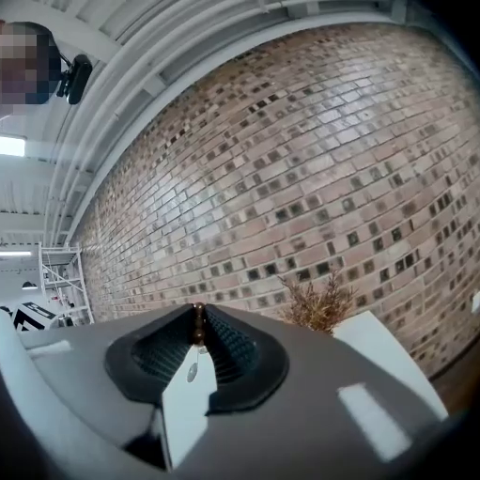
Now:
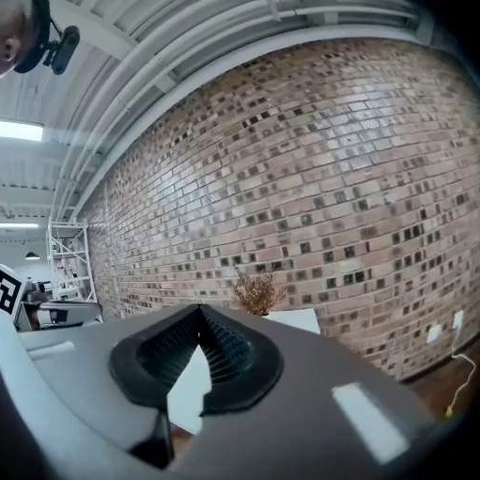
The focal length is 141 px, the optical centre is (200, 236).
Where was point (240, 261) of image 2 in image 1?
[274, 271]
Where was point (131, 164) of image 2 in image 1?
[123, 175]
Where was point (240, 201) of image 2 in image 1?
[264, 193]
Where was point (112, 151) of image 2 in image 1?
[102, 167]
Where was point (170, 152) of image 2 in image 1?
[166, 153]
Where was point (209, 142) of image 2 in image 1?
[213, 133]
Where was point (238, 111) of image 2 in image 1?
[241, 98]
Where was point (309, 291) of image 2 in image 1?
[363, 291]
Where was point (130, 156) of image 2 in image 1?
[121, 167]
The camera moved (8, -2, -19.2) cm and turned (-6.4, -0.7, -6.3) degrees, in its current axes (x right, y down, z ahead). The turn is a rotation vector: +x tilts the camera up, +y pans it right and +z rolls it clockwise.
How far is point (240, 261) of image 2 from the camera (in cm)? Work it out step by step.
In image 1: (274, 271)
Lens distortion: too large to triangulate
Depth by eye ≈ 71.3 cm
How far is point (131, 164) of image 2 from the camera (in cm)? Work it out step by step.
In image 1: (123, 175)
Lens distortion: too large to triangulate
Depth by eye ≈ 125.9 cm
